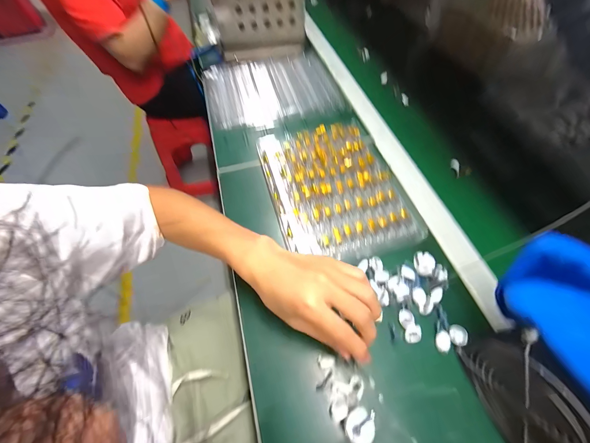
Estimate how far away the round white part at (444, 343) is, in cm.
29.8
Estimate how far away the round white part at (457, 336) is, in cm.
30.3
